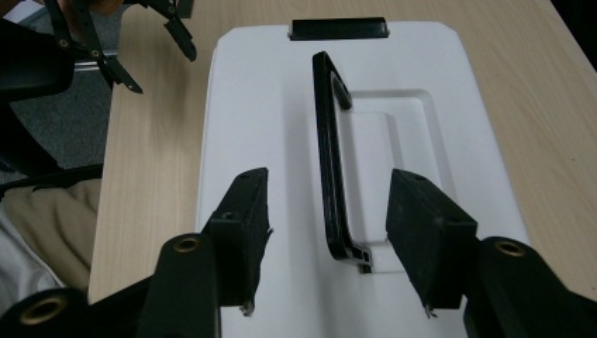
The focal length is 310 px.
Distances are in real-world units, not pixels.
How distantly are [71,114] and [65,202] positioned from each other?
0.918 m

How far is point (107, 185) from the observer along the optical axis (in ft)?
1.068

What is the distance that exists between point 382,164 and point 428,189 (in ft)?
0.328

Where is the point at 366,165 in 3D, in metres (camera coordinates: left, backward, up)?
(-0.040, -0.180, 0.002)

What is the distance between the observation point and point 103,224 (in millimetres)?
309

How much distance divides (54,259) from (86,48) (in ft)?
0.867

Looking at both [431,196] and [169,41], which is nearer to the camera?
[431,196]

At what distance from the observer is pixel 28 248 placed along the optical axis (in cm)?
36.1

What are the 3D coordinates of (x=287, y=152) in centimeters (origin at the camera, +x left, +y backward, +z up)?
(0.6, -17.8, 0.9)

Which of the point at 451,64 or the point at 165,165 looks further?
the point at 165,165

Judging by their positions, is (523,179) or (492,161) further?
(523,179)

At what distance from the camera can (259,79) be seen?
0.202 m

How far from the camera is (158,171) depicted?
0.331 m

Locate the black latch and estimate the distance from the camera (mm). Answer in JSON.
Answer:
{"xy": [338, 28], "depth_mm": 220}

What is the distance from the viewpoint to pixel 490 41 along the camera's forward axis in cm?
40.7

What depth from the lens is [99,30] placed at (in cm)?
121.9

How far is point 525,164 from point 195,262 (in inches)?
15.38

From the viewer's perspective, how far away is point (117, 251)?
11.78 inches
